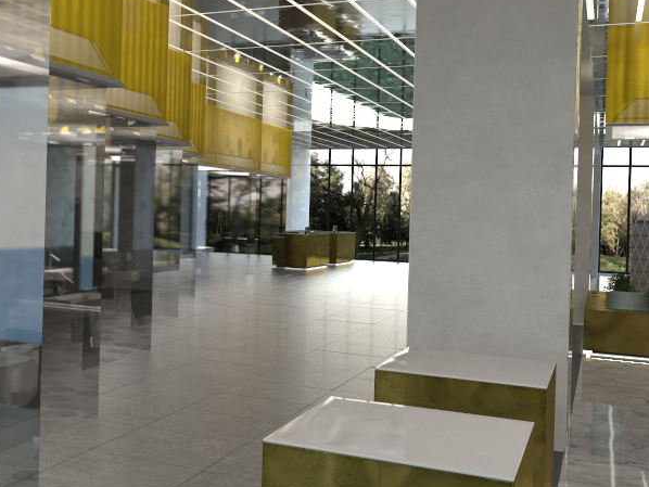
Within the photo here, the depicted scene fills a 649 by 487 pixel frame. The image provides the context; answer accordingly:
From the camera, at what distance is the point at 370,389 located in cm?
1374

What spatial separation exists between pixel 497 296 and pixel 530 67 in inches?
98.5

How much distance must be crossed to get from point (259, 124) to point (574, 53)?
25.2 metres

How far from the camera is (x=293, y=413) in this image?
11.7 meters

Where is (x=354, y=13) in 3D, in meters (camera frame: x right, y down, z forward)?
(0.49, -3.96, 16.68)

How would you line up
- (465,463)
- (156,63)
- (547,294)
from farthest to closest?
(156,63)
(547,294)
(465,463)

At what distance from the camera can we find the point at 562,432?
11.0 meters

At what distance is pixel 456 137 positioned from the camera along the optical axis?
11.2m

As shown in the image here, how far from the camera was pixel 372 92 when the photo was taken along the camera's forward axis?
2773cm

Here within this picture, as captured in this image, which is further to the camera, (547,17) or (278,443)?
(547,17)

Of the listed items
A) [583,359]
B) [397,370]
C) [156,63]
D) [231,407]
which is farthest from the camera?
[583,359]

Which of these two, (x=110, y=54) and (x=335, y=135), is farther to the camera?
(x=335, y=135)

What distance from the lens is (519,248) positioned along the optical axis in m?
11.1

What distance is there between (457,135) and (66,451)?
220 inches

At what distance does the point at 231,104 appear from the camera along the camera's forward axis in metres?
31.1

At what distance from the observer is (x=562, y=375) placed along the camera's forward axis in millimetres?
11014

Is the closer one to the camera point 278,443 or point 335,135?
point 278,443

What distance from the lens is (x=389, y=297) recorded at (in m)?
29.1

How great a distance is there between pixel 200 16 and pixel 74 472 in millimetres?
10325

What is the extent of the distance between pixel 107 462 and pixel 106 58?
4494 millimetres

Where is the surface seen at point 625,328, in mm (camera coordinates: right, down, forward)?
(5073, 1476, 18820)

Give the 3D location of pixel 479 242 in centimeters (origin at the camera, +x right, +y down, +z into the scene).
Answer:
(161, -2, 1117)

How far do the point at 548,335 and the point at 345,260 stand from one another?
36.8m
